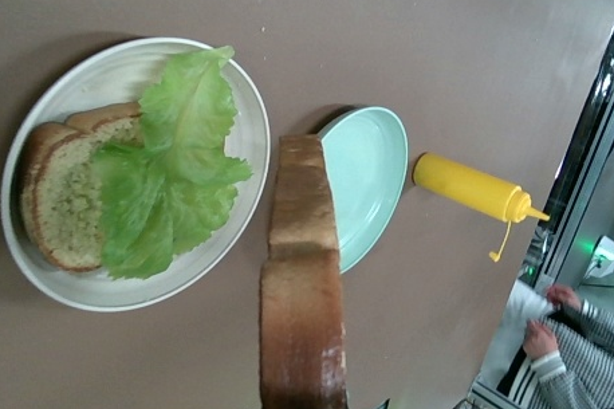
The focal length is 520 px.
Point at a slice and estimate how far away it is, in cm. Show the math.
Location: (59, 196)
Edges: (46, 256), (93, 110)
Size in the image = √((93 - 46)² + (256 - 110)²) = 153 px
True size ≈ 9.5 cm
Depth = focal length × true size / size in the image = 520 × 9.5 / 153 = 32.3 cm
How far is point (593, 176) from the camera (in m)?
1.982
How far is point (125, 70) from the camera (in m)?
0.336
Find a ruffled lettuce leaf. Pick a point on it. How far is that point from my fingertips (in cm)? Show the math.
Where the fingertips would meet: at (309, 390), depth ≈ 16.4 cm
Ruffled lettuce leaf: at (169, 192), depth ≈ 35.6 cm
Forward = object depth - fingertip depth = 35.6 - 16.4 = 19.2 cm
Right of the fingertips ≈ -10.8 cm
Down from the fingertips ≈ -6.4 cm
Distance = √(forward² + right² + down²) = √(19.2² + (-10.8)² + (-6.4)²) = 22.9 cm
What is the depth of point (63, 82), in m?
0.297
